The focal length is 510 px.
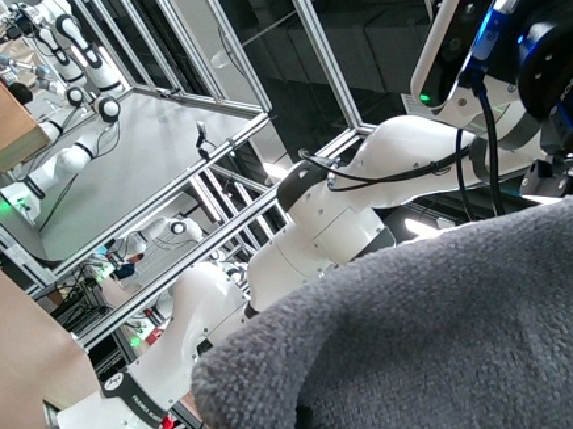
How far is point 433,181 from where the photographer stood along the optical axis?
622mm

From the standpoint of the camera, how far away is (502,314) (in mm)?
162

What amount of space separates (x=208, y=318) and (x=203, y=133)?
1.70m

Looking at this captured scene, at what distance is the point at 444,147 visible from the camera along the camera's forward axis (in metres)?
0.61

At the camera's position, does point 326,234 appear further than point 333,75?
No

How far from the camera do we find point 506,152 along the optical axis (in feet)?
1.51

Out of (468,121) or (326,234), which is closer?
(468,121)

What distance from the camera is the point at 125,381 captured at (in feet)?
3.06

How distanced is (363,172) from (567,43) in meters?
0.39

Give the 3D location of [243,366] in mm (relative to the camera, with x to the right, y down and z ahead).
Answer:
(-11, 39, 128)

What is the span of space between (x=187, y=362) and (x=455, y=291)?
84.4 centimetres

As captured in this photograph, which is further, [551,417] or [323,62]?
[323,62]

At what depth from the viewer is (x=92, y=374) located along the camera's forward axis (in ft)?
4.75

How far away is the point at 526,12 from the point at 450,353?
0.26m

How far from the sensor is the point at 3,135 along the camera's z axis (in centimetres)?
261.7

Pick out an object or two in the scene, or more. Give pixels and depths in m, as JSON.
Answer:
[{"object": "towel", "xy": [523, 369], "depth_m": 0.155}]

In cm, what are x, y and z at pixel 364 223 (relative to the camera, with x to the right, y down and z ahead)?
(12.0, 1.4, 77.2)

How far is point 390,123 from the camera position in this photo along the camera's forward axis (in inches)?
26.17
